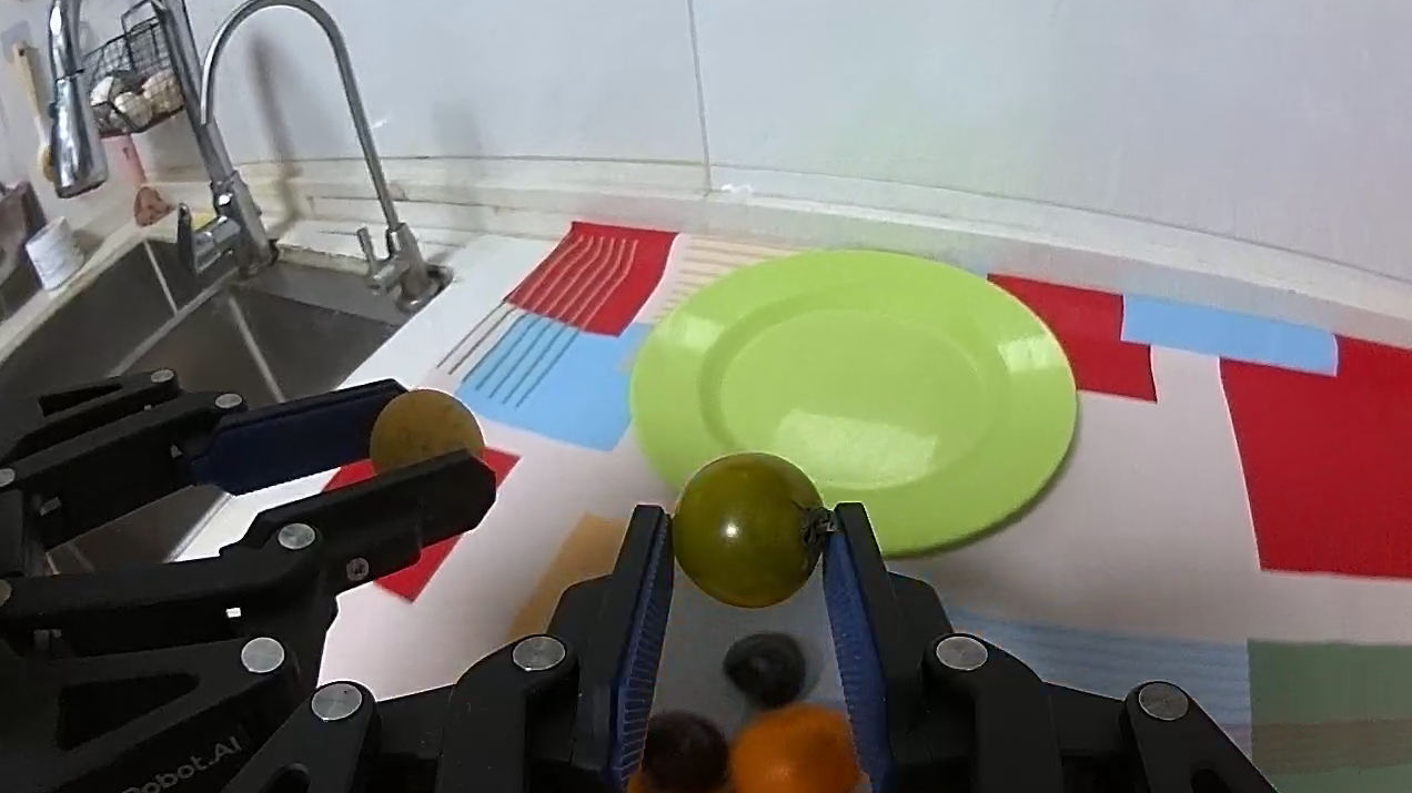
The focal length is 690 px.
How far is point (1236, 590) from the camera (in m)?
0.22
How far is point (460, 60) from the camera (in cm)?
45.6
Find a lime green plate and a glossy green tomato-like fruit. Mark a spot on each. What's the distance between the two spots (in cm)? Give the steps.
Lime green plate: at (925, 400), depth ≈ 32.8 cm
Glossy green tomato-like fruit: at (746, 526), depth ≈ 11.0 cm
Offset across the image ≈ 8.8 cm
Depth offset = 32.8 − 11.0 = 21.8 cm
Straight-line distance = √(offset across the image² + depth offset²) = √(8.8² + 21.8²) = 23.5 cm
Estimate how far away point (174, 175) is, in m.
0.74
